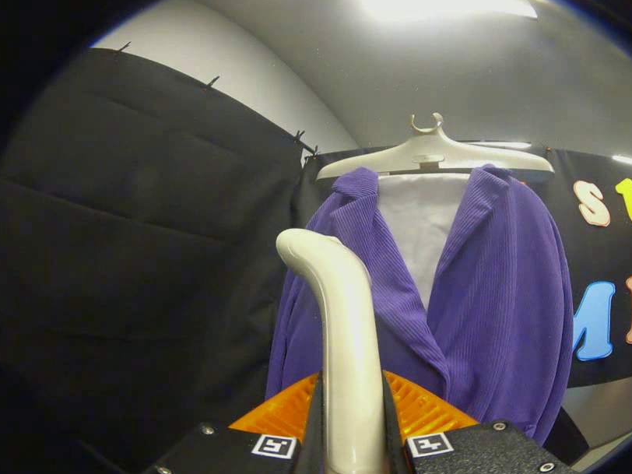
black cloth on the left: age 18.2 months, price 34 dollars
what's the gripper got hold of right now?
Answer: a curved, cream-white object
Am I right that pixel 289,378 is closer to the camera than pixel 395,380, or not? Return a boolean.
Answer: False
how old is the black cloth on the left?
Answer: 18.2 months
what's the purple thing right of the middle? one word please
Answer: jacket
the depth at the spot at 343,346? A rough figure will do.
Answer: 11 cm.
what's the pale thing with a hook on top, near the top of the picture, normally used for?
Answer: hanging up clothes
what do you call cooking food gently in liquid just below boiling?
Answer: simmering
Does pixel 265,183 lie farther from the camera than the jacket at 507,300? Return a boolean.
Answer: True
